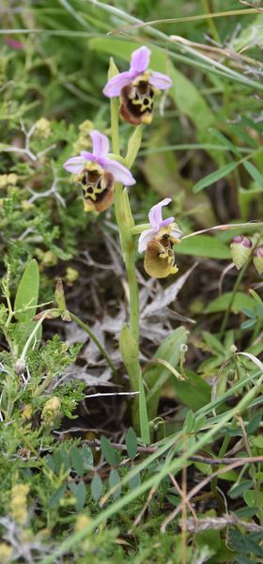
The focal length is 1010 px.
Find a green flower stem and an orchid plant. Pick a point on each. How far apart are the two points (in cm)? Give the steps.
Green flower stem: at (131, 274), depth ≈ 36.9 cm
Orchid plant: at (115, 187), depth ≈ 36.3 cm
Gap across the image ≈ 3.2 cm
Depth gap = 36.9 - 36.3 = 0.6 cm
Total distance = √(gap across the image² + depth gap²) = √(3.2² + 0.6²) = 3.3 cm
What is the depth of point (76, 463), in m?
0.336
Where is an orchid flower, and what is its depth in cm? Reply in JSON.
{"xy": [98, 174], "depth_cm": 35.1}
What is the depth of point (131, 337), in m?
0.373
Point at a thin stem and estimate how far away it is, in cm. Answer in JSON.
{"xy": [232, 299], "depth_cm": 40.6}
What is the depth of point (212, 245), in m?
0.439
